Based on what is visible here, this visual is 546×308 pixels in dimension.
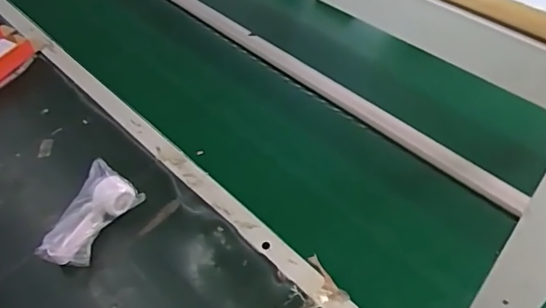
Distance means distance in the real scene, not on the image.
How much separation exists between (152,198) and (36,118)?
36.4 cm

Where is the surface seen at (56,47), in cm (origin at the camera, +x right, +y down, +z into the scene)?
(-52.3, -25.8, 118.9)

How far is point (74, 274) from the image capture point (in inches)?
31.94

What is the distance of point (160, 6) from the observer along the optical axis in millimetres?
1327

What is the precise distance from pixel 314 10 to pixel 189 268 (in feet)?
3.006

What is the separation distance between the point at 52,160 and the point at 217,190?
0.352 metres

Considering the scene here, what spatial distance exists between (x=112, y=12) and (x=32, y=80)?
0.435 meters

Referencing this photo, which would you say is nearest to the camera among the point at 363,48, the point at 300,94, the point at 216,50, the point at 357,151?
the point at 357,151

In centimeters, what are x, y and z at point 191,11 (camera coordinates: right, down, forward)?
(-21.0, -36.4, 126.0)

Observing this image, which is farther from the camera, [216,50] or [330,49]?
[330,49]

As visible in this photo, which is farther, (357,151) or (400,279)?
(357,151)

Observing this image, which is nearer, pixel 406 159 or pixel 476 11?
pixel 476 11

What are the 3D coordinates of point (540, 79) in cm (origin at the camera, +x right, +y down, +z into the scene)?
(15.8, -4.4, 29.0)

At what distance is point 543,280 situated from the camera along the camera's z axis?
1.094 ft

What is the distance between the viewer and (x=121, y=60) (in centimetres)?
139.7

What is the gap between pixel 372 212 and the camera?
844 millimetres

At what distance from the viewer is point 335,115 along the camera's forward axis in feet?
3.249

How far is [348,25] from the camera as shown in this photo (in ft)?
4.656

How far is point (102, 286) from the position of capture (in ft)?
2.605

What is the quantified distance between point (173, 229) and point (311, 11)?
2.840ft

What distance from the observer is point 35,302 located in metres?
0.783

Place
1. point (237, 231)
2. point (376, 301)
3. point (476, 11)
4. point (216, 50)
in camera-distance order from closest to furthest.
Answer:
1. point (476, 11)
2. point (376, 301)
3. point (237, 231)
4. point (216, 50)
